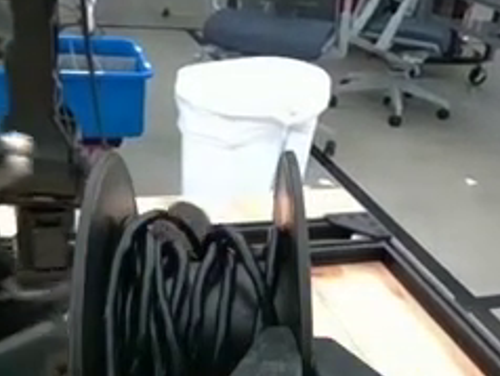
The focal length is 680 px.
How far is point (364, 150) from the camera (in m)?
3.168
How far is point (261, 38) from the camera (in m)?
2.582
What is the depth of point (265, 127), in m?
1.772
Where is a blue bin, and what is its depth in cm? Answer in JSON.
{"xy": [116, 87], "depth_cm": 196.1}
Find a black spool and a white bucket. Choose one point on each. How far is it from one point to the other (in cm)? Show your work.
Black spool: at (227, 290), depth ≈ 12.1 cm
White bucket: at (251, 101), depth ≈ 176.1 cm
Offset across the image ≈ 37.9 cm
Depth offset = 176.1 − 12.1 = 164.0 cm
Distance = √(offset across the image² + depth offset²) = √(37.9² + 164.0²) = 168.3 cm
